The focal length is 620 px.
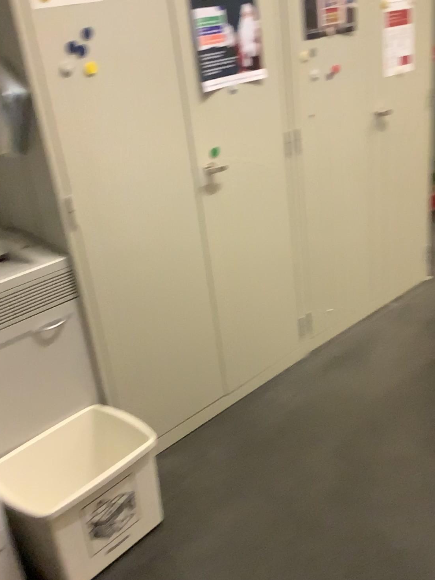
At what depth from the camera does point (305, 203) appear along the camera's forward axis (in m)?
2.56

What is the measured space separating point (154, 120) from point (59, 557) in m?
1.29

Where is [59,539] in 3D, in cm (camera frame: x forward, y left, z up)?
(168, 41, -66)

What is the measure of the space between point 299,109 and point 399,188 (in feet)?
2.86

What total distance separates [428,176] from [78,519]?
3411 mm

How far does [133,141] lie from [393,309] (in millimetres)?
1703

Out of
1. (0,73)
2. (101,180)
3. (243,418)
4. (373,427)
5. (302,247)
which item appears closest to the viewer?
(0,73)

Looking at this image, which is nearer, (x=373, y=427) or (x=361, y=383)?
(x=373, y=427)

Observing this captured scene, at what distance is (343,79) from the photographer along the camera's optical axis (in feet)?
8.32

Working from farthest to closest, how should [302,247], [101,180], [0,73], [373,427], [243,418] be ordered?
[302,247], [243,418], [373,427], [101,180], [0,73]

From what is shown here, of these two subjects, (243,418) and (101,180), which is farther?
(243,418)

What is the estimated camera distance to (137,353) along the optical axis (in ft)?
6.96

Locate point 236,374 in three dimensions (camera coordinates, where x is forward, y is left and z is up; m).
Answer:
(2.49, -0.08, -0.34)

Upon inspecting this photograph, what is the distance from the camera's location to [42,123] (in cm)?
172

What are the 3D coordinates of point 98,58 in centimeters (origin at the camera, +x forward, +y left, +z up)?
(176, 34, 65)

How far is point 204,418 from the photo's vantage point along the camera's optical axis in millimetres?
2393

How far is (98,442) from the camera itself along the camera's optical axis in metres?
2.03

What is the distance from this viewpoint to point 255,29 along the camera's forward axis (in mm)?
2132

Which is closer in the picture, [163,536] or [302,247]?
[163,536]

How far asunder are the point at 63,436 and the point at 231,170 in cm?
106

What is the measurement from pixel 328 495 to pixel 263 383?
69cm

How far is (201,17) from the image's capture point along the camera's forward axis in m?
1.97

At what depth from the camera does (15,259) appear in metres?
1.89
